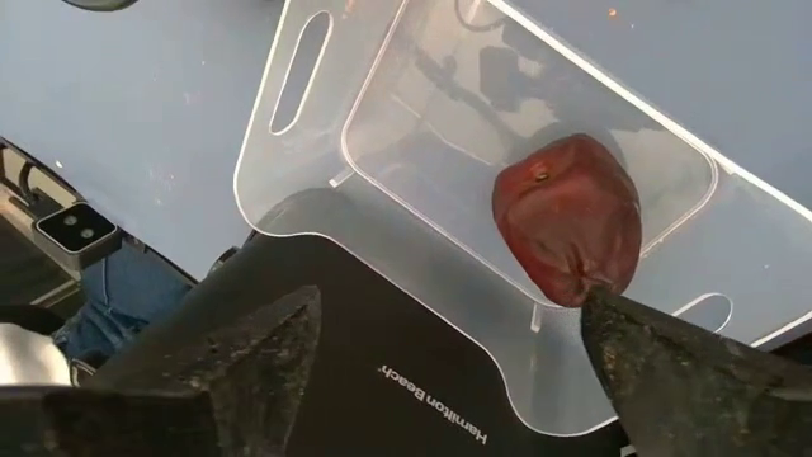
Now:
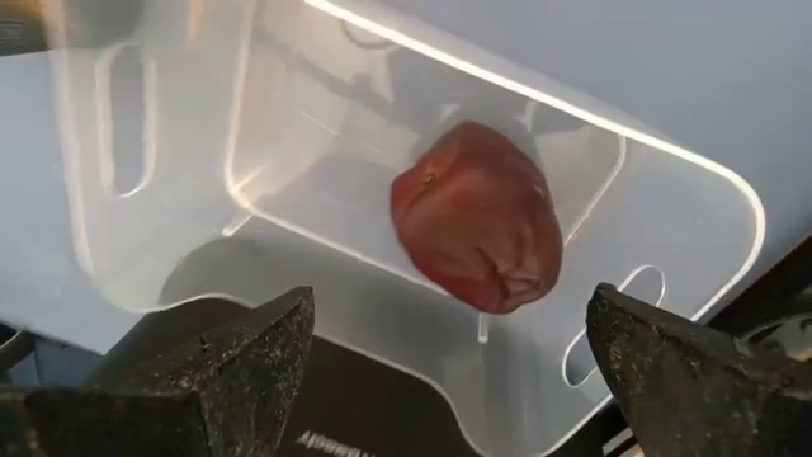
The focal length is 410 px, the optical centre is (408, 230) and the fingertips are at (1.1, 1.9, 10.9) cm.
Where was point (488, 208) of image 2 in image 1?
[589, 213]
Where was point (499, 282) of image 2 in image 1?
[579, 278]
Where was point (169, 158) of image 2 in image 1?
[310, 109]
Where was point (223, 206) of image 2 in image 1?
[334, 159]
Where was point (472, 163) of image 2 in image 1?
[584, 172]
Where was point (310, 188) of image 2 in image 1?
[400, 158]
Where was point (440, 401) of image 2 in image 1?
[495, 372]
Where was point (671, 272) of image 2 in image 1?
[741, 302]
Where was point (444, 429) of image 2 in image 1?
[494, 395]
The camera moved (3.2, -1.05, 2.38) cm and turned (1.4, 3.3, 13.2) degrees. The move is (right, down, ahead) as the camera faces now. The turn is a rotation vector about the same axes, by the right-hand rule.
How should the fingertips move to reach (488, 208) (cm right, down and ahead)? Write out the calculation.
In image 1: (589, 213)
Lens distortion: small
With the camera's turn undone = (589, 213) rotated by (-1.4, -3.3, -13.2) degrees = (554, 186)
Disparity in x = 554 - 488 = 66 px
Pixels from centre = 554 - 408 = 146 px
Depth = (focal length · move right - pixels from centre · move ahead) / disparity = (410 · 3.2 - 146 · 2.38) / 66 = (1312 - 347.48) / 66 = 964.52 / 66 = 14.6 cm
Right of the camera = (x - centre x) · depth / focal length = (488 - 408) · 14.6 / 410 = 2.8 cm
Down from the camera = (y - centre y) · depth / focal length = (208 - 230) · 14.6 / 410 = -0.8 cm
Offset = (right, down, depth) - fingertips = (2.8, -0.8, 14.6) - (1.1, 1.9, 10.9) = (1.7, -2.7, 3.7) cm
Between the fingers? no
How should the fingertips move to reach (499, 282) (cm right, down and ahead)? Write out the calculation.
In image 1: (579, 278)
Lens distortion: small
With the camera's turn undone = (579, 278) rotated by (-1.4, -3.3, -13.2) degrees = (560, 250)
Disparity in x = 560 - 499 = 61 px
Pixels from centre = 560 - 408 = 152 px
Depth = (focal length · move right - pixels from centre · move ahead) / disparity = (410 · 3.2 - 152 · 2.38) / 61 = (1312 - 361.76) / 61 = 950.24 / 61 = 15.6 cm
Right of the camera = (x - centre x) · depth / focal length = (499 - 408) · 15.6 / 410 = 3.5 cm
Down from the camera = (y - centre y) · depth / focal length = (282 - 230) · 15.6 / 410 = 2.0 cm
Offset = (right, down, depth) - fingertips = (3.5, 2.0, 15.6) - (1.1, 1.9, 10.9) = (2.4, 0.1, 4.7) cm
Between the fingers? no
